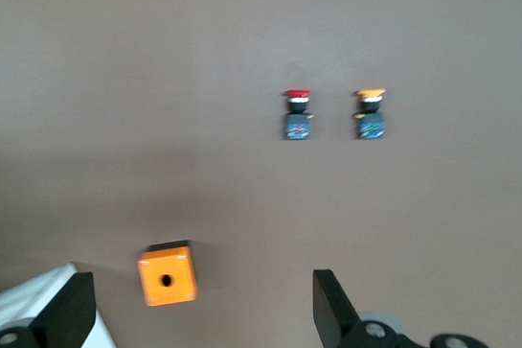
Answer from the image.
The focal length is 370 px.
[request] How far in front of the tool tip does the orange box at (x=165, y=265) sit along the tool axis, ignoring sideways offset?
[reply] The orange box: 398mm.
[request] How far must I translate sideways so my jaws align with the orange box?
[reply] Just about 84mm to the left.
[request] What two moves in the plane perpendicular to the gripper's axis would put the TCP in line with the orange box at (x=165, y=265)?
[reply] Move 84mm to the left and 179mm down.
